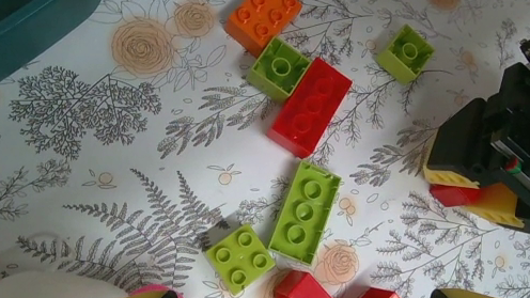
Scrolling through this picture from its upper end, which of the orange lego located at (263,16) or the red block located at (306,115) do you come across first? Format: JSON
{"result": "the orange lego"}
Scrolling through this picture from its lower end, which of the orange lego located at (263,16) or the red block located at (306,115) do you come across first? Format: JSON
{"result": "the red block"}
